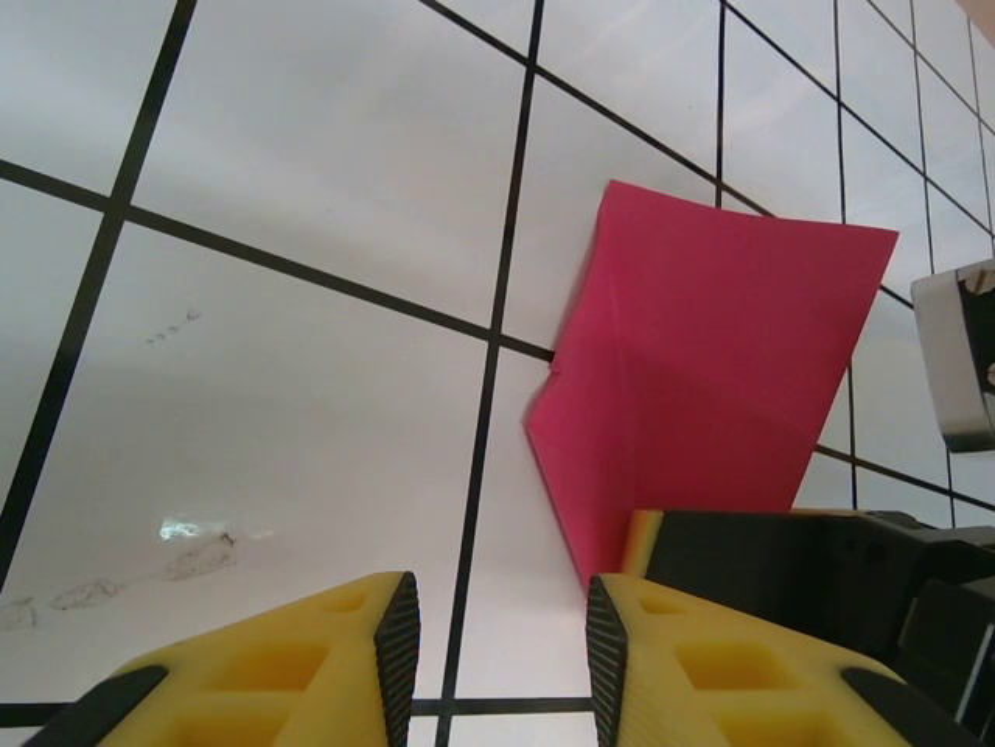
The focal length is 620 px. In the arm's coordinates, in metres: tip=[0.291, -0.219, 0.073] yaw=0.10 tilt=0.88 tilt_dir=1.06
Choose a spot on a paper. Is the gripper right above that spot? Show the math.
Paper: at (717, 319)
Spot straight below the gripper: (344, 570)
Error right in the picture ~ 0.139 m
Error up in the picture ~ 0.086 m
Picture right, in the arm's axes = (cos(yaw), sin(yaw)) = (cos(0.10), sin(0.10)) = (0.995, 0.100)
Picture up, in the arm's axes = (-sin(yaw), cos(yaw)) = (-0.100, 0.995)
Move = error right * picture right + error up * picture up = 0.139 * (0.995, 0.100) + 0.086 * (-0.100, 0.995) = (0.130, 0.099) m
Target = tip + move = (0.291, -0.219) + (0.130, 0.099) = (0.421, -0.120) m
Distance to move = sqrt(0.130**2 + 0.099**2) = 0.163 m
Lined up (within 0.02 m)? 0.163 >= 0.02, so no
